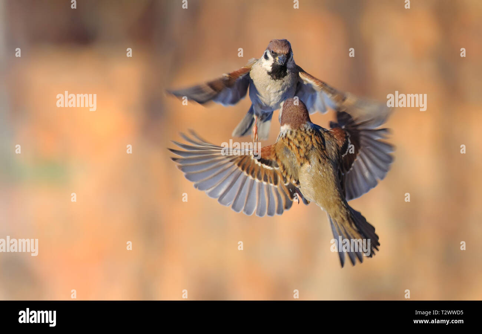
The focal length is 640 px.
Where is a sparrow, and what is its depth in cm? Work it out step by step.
Pixel: (298, 169)
Edge pixels: (178, 167), (387, 171)
Apparent size = √((387 - 178)² + (171 - 167)²) = 209 px
Physical size ≈ 18.0 cm
Depth = focal length · physical size / apparent size = 640 · 18.0 / 209 = 55.1 cm
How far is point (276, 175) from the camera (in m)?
0.56
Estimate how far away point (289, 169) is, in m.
0.55
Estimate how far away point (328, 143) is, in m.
0.55
